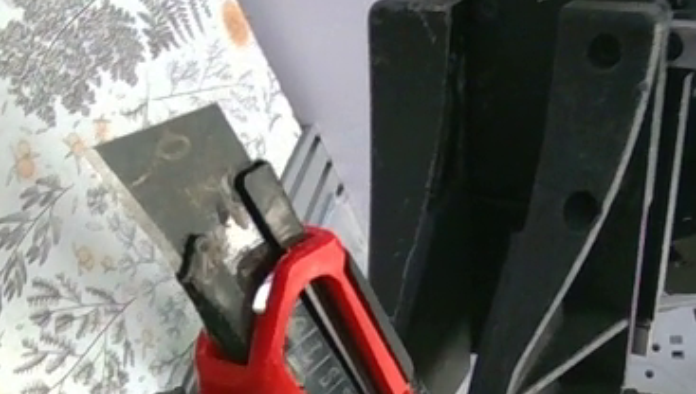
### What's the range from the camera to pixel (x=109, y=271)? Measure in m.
0.515 metres

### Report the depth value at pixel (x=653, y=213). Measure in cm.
20.1 centimetres

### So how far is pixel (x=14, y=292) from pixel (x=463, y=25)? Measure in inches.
13.2 inches

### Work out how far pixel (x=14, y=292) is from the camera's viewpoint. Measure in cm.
44.5 centimetres

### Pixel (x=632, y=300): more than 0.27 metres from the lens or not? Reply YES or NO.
NO

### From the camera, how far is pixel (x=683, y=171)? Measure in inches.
11.3 inches

